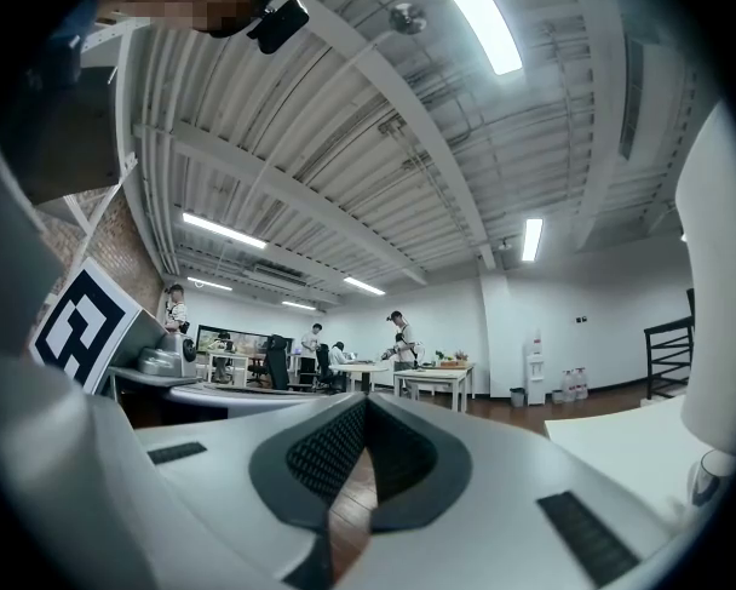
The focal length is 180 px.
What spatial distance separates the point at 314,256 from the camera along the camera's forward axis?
383.0 cm

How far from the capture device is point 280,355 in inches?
73.85

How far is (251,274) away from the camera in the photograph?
386.5 cm

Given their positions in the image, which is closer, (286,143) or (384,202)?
(286,143)

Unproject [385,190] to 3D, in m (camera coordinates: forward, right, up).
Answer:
(2.153, 0.226, 1.335)

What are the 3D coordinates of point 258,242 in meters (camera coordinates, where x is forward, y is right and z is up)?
(2.292, -1.537, 0.735)

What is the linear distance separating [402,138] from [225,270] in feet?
15.044

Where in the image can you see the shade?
(722,290)

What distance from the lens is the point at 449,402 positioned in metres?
3.001

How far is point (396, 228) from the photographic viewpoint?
2.897m

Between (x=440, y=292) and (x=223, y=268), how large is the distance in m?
5.259

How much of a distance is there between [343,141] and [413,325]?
152.01 inches

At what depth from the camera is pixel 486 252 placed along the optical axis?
2770 mm

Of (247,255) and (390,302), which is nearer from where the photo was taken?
(247,255)

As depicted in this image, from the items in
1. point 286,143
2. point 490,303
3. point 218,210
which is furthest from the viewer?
point 490,303

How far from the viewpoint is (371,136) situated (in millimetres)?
1482

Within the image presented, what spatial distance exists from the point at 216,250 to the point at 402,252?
4.086 m

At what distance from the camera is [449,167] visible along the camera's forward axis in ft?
4.763
